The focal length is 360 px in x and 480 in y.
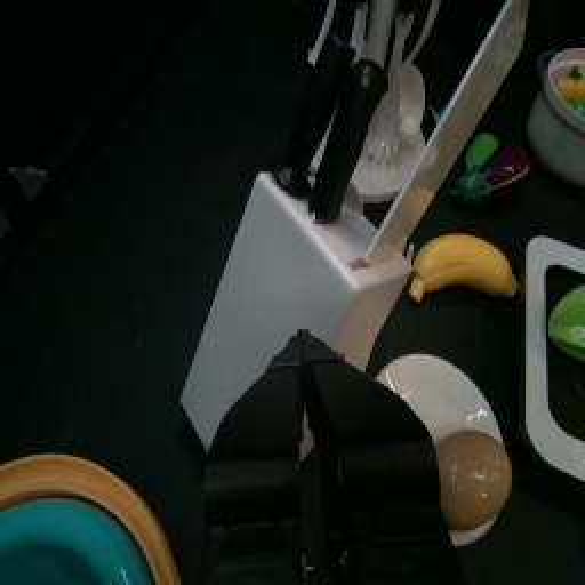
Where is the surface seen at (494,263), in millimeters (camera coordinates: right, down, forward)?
(166, -19, 294)

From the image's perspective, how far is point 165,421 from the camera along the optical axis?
0.824ft

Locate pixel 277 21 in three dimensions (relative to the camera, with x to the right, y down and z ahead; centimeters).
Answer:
(-2.2, -27.8, 48.2)

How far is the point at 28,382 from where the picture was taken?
0.259 m

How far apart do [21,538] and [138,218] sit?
251 millimetres

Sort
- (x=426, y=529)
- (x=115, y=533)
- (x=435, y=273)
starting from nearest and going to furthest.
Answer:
(x=426, y=529) → (x=115, y=533) → (x=435, y=273)

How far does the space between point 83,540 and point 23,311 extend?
0.233 meters

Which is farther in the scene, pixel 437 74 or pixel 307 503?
pixel 437 74

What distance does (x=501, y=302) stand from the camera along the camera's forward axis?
0.309 meters

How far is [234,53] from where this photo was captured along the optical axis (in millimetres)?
447

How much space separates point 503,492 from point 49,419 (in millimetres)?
298

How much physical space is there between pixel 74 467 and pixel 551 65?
1.645 feet

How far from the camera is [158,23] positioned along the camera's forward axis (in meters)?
0.434

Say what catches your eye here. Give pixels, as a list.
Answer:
- white knife holder (286, 286)
- cleaver (451, 126)

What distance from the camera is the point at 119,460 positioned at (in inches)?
9.40

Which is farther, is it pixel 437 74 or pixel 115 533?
pixel 437 74

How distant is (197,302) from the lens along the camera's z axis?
0.961 ft

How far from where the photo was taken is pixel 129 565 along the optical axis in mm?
109
